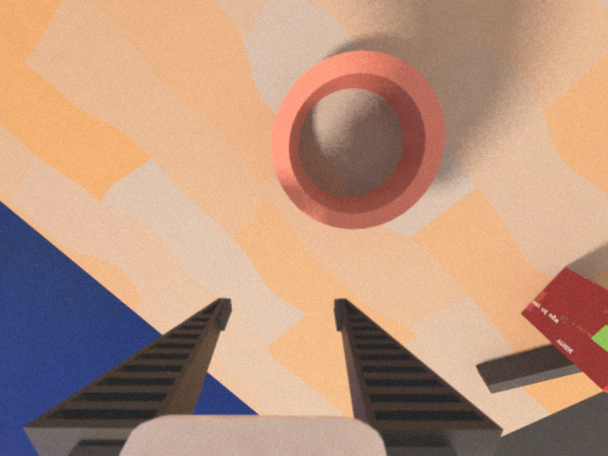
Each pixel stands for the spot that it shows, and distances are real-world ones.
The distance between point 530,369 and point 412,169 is 20 centimetres.
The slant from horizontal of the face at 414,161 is 90°.
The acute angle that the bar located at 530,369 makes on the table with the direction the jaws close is 26°.
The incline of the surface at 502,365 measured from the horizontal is 90°.
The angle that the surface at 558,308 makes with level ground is 90°.
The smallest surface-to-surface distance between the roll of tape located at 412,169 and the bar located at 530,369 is 18 centimetres.
